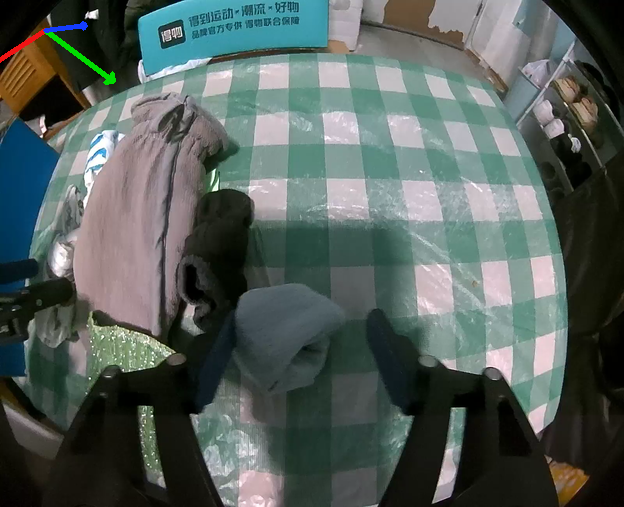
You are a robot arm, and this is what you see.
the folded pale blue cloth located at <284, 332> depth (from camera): 0.10m
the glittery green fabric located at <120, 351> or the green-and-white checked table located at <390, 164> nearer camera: the glittery green fabric
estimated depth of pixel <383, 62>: 0.19m
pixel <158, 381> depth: 0.06m
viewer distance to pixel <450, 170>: 0.17m
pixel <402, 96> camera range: 0.19m
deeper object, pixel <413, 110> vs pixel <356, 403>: pixel <413, 110>
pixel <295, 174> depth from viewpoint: 0.18m
